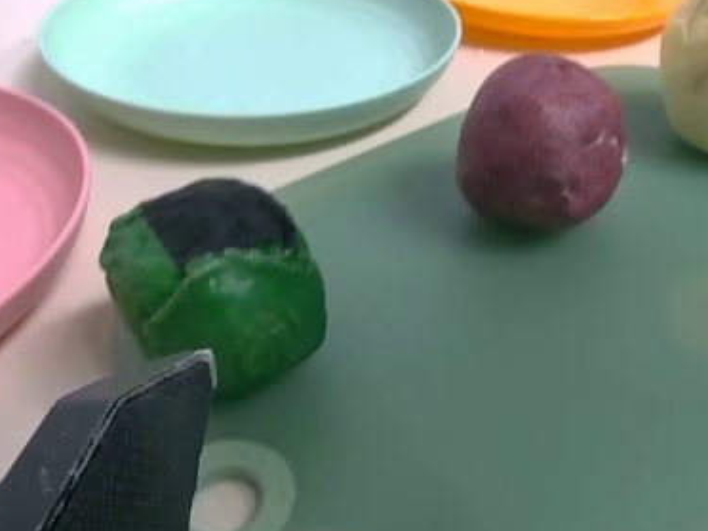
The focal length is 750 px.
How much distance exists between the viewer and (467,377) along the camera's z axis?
0.676 ft

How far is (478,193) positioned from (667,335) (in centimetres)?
7.4

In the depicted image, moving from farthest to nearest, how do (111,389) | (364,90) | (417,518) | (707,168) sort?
(364,90)
(707,168)
(417,518)
(111,389)

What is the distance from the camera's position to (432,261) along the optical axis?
24.8 cm

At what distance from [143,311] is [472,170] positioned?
11.5 centimetres

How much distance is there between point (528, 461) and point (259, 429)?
68 millimetres

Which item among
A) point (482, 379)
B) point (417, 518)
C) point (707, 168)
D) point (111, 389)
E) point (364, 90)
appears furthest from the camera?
point (364, 90)

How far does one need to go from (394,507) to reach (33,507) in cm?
12.1

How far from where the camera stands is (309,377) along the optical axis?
0.680ft

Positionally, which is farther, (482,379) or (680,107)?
(680,107)

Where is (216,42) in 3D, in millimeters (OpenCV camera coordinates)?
(-68, -110, 386)

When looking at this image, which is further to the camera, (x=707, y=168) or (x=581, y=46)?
(x=581, y=46)

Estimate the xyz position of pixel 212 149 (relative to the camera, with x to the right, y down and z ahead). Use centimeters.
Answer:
(-5.6, -4.6, 31.1)

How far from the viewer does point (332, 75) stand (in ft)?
1.181

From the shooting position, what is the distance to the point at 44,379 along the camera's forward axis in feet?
0.688

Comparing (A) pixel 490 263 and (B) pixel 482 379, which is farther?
(A) pixel 490 263

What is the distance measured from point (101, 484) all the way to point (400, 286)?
17.2 centimetres

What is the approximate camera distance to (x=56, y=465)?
2.69 inches

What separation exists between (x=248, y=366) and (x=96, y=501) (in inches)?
4.64

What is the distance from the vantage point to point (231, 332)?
7.06 inches

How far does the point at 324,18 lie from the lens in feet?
1.341

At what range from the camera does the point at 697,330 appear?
8.67 inches

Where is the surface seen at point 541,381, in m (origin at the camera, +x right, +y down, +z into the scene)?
(0.052, 0.032, 0.204)
